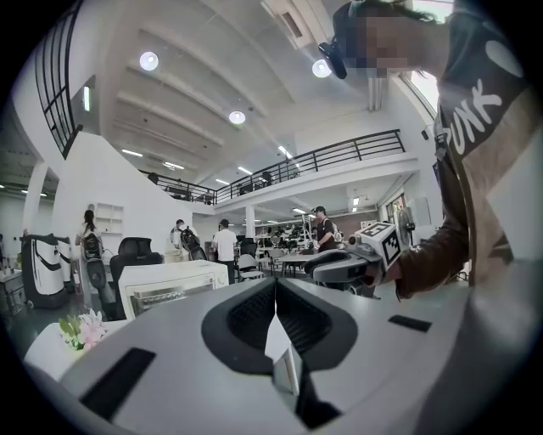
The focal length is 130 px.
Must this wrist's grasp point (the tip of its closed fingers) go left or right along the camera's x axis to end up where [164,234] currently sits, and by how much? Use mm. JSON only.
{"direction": "left", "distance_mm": 2954}

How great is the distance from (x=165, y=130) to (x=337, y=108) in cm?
705.6

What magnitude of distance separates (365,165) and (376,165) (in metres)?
0.300

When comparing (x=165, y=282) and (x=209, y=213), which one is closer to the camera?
(x=165, y=282)

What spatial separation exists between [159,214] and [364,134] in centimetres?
626.4

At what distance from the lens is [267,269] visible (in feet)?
12.037

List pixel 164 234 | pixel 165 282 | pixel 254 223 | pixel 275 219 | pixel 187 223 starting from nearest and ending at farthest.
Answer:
pixel 165 282 → pixel 164 234 → pixel 187 223 → pixel 254 223 → pixel 275 219

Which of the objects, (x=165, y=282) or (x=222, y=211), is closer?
(x=165, y=282)

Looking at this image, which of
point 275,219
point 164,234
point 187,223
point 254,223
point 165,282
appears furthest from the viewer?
point 275,219

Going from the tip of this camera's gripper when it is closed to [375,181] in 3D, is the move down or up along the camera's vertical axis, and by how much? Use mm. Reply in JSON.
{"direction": "up", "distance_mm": 1051}

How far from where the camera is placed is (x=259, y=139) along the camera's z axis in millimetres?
4973

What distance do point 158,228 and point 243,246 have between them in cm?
238.3

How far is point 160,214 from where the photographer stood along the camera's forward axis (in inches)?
113.04

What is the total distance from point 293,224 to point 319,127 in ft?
11.851

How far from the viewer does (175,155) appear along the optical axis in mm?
5391

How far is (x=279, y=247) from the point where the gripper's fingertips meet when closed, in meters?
3.958

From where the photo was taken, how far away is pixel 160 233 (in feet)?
9.170

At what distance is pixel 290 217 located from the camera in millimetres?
5966

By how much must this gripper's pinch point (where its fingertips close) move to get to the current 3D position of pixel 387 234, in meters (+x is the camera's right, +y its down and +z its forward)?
(0.208, -0.020, 0.082)

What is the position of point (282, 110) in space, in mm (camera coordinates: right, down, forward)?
(405, -3948, 3999)

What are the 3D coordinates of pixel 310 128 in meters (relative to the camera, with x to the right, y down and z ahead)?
(1.404, -3.238, 4.102)

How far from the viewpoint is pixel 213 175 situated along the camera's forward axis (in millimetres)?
6253

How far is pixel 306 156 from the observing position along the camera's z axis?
387.5 centimetres

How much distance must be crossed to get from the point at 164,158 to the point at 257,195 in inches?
223.42

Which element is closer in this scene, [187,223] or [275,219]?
[187,223]

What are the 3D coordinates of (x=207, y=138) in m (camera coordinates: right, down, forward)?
(-2.935, -3.508, 4.939)

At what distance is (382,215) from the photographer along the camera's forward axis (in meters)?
5.204
